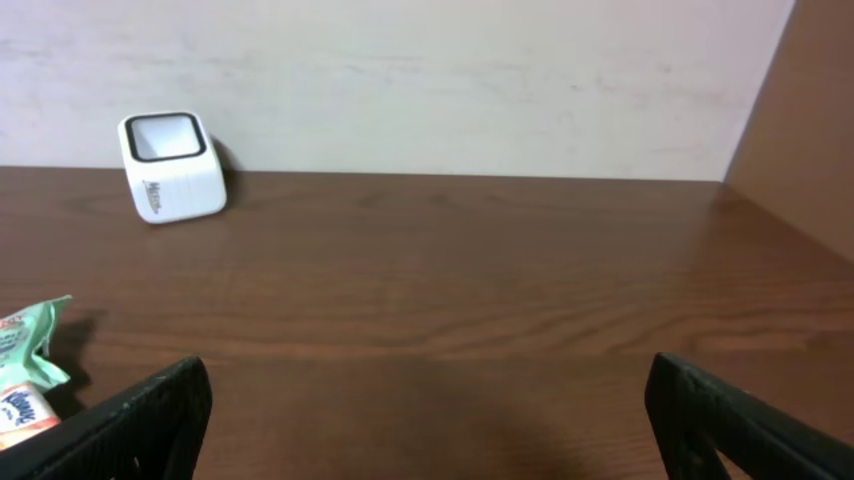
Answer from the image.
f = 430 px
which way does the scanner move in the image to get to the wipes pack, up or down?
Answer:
down
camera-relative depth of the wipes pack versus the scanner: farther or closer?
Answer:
closer
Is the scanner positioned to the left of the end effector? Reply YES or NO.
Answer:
YES
